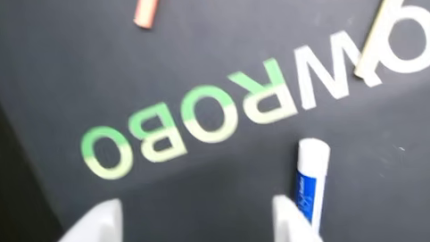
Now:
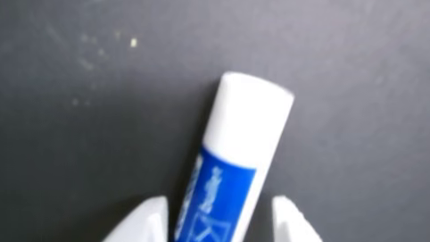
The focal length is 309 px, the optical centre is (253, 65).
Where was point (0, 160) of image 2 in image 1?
[354, 202]
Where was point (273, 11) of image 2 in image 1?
out of view
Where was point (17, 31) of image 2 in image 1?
[356, 153]
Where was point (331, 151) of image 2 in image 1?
out of view
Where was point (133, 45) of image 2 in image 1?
[403, 150]
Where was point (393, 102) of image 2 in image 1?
out of view
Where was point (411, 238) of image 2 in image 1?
out of view
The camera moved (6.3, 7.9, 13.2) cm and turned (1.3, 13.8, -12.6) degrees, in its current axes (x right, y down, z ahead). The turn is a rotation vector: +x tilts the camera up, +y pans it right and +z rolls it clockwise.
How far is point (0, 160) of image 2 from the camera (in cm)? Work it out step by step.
In image 1: (354, 202)
Lens distortion: small
Corrected for the turn = (354, 202) rotated by (-1.3, -13.8, 12.6) degrees = (246, 216)
Shift in x = 246 − 0 = 246 px
Pixels from centre = 246 − 253 = -7 px
Depth = (focal length × move right − pixels from centre × move ahead) ÷ shift = (309 × 6.3 − (-7) × 13.2) ÷ 246 = (1946.7 − (-92.4)) ÷ 246 = 2039.1 ÷ 246 = 8.3 cm
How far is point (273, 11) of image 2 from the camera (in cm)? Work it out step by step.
In image 1: out of view, so can't triangulate
Estimated depth ≈ 8.3 cm
